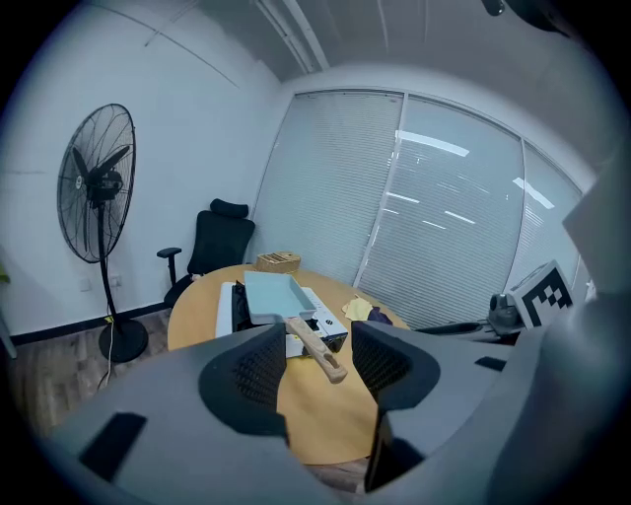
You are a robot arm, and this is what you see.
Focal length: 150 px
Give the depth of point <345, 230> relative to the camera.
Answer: 38.3 inches.
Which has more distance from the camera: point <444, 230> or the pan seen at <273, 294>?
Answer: Point <444, 230>.
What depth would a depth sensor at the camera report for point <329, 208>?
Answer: 39.5 inches.
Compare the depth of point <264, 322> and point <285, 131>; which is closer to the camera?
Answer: Point <264, 322>.
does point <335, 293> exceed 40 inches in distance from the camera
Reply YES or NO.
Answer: NO.
